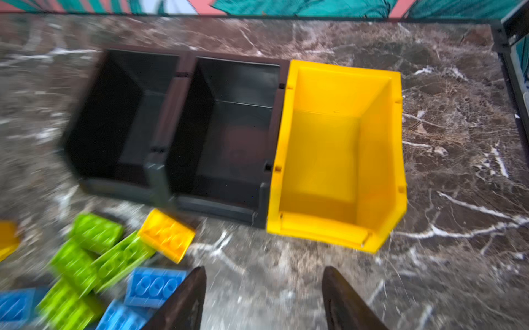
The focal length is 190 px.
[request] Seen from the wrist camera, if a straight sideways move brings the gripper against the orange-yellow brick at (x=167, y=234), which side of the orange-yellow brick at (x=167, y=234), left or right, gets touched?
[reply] right
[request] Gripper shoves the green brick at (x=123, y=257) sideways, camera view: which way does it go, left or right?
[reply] left
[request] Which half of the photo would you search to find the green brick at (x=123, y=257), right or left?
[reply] left
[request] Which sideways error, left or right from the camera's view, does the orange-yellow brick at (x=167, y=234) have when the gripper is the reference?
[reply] left
